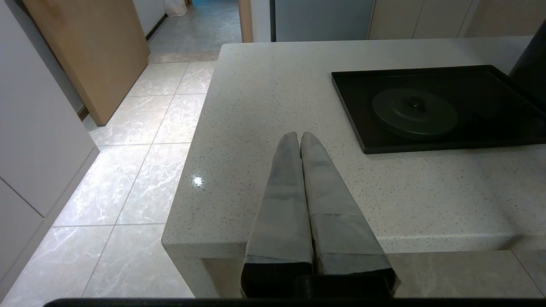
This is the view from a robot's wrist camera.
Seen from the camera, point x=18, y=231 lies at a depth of 1099 millimetres.
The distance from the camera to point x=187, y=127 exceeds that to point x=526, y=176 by 1393 millimetres.
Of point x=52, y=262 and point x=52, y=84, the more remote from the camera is point x=52, y=84.
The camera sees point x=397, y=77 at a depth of 589 millimetres.
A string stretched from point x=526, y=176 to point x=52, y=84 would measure 1724 millimetres.
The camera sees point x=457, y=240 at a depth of 333 millimetres.
